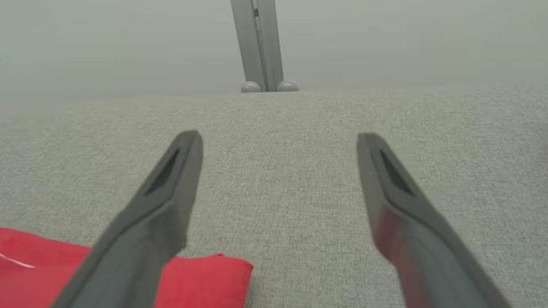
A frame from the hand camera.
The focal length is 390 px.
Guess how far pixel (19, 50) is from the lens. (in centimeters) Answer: Approx. 77.5 centimeters
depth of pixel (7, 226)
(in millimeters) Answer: Approx. 298 millimeters
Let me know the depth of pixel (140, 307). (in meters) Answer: Approx. 0.071 meters
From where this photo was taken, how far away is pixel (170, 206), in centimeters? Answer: Approx. 8.3 centimeters
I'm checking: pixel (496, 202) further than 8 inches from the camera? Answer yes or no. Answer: Yes
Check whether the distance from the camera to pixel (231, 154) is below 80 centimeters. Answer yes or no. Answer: Yes
